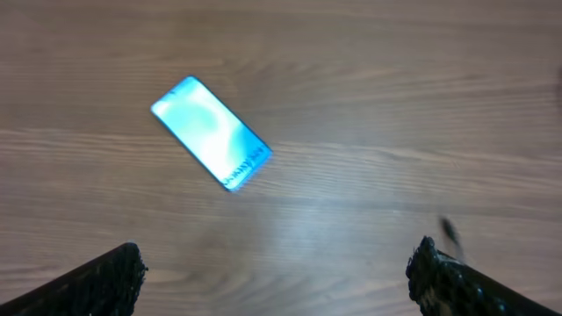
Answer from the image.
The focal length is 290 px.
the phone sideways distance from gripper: left 0.079 meters
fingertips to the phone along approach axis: 0.266 meters
